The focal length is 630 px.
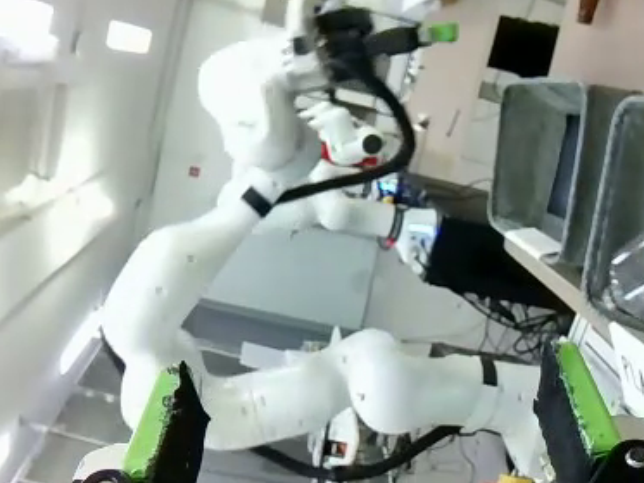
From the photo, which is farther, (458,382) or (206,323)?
(206,323)

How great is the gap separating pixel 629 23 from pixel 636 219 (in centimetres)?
33.7

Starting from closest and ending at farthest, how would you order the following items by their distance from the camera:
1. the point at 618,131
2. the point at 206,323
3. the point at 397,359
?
the point at 618,131, the point at 397,359, the point at 206,323

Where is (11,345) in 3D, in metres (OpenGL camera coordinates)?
(-1.737, -0.591, -3.205)

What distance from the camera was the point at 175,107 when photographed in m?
5.406

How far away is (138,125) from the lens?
190.43 inches

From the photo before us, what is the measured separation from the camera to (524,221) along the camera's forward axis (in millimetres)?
957

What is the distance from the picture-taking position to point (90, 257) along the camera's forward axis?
4353mm

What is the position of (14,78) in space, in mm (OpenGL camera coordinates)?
(-1458, 755, -2670)

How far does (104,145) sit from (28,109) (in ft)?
4.218

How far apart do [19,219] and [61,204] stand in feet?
1.769

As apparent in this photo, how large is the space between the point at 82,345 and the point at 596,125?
4374 millimetres

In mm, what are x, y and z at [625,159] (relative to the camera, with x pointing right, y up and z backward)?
(313, 83, -595)

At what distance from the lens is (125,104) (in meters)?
4.393

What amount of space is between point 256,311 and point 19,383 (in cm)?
255.5

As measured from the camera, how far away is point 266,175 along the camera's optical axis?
863 millimetres

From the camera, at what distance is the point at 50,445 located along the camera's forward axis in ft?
11.265

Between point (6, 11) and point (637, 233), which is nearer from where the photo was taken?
point (637, 233)

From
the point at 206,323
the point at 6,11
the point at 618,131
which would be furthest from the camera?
the point at 206,323

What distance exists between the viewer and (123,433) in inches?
147.67

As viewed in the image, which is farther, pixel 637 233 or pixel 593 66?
pixel 593 66

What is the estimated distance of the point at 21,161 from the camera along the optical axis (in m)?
2.945

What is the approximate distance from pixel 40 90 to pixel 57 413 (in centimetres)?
208.0
